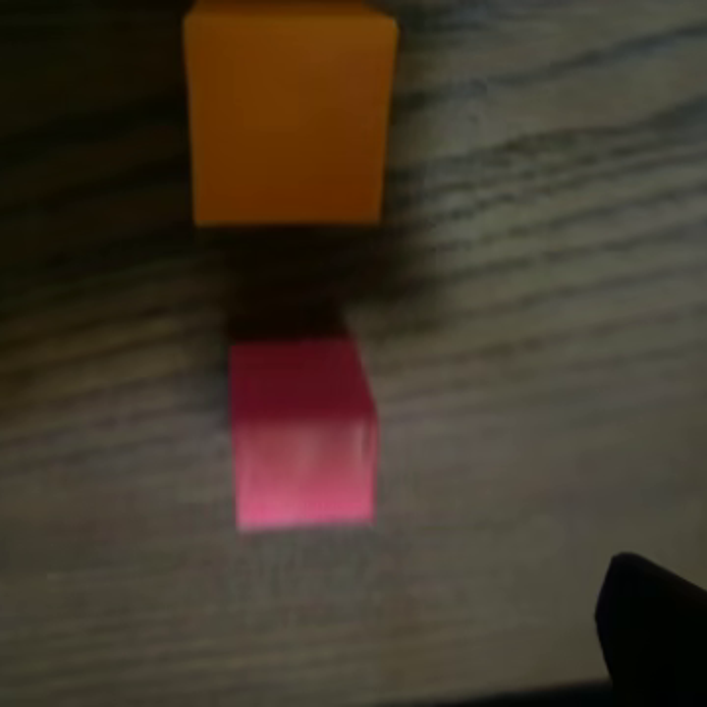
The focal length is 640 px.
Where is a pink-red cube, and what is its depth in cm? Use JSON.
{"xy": [299, 433], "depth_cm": 11.0}
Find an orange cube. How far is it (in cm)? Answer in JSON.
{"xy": [287, 108], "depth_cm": 8.0}
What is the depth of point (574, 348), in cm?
13.5
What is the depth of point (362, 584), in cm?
17.3
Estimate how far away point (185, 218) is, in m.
0.114
